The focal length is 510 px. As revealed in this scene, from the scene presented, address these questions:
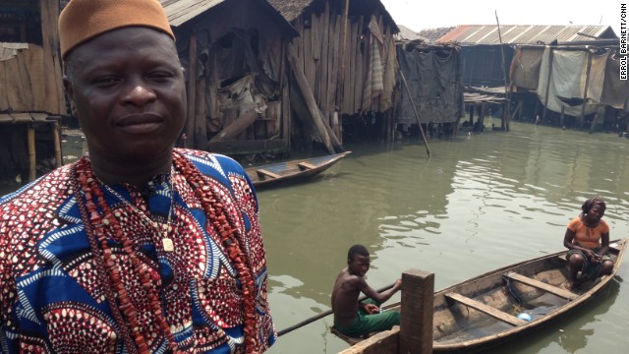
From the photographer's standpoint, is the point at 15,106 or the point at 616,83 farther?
the point at 616,83

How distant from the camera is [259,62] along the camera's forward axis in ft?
41.2

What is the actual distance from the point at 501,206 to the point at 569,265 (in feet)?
11.9

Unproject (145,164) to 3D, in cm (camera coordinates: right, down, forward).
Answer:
(-40, -3, 123)

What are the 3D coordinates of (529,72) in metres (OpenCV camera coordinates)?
(10.54, -5.14, 25.19)

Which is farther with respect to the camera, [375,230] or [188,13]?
[188,13]

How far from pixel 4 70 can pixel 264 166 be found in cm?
509

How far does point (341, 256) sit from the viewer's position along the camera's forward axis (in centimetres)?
746

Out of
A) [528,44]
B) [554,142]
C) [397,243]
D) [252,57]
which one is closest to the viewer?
[397,243]

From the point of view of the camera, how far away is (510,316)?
5.37 meters

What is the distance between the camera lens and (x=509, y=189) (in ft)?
38.8

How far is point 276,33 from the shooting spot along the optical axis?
41.0 ft

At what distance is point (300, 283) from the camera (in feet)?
21.2

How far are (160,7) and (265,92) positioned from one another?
11.8 metres

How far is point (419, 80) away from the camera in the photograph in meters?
17.8

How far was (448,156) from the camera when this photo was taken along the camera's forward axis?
51.1 ft

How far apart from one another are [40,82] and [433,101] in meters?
13.6

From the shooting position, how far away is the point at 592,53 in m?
21.7

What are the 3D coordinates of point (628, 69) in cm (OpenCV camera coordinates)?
(1264, -433, 2066)

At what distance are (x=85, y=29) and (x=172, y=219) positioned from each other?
1.60 ft

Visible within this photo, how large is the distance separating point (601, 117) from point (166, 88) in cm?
2576

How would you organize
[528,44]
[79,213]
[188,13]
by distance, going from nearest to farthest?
1. [79,213]
2. [188,13]
3. [528,44]
